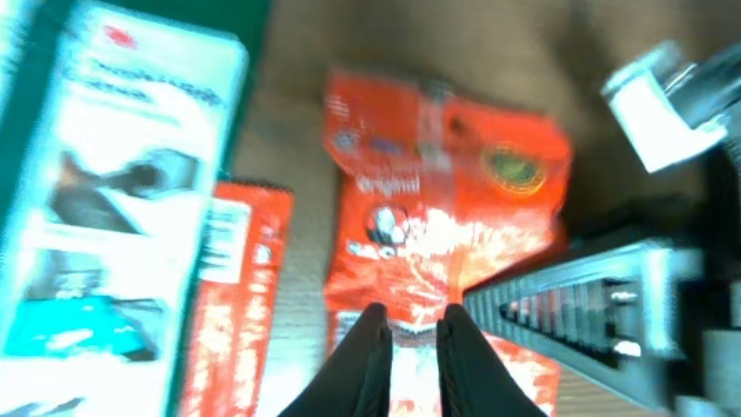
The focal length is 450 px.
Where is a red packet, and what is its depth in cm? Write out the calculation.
Location: (249, 214)
Endpoints: (198, 296), (272, 309)
Apparent size = √((272 − 198)² + (309 − 296)²) = 75 px
Physical size ≈ 3.0 cm
Depth = focal length × physical size / apparent size = 450 × 3.0 / 75 = 18.0 cm
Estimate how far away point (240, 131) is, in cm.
19.4
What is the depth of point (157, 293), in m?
0.17
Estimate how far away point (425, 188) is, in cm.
18.4
